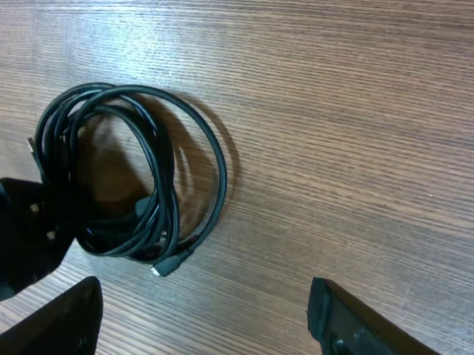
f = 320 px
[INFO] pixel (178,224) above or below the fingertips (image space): above
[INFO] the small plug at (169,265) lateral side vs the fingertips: left
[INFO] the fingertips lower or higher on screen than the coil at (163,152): lower
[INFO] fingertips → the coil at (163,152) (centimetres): 15.5
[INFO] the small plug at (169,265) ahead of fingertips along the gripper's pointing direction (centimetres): 12.8
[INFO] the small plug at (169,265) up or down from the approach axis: down
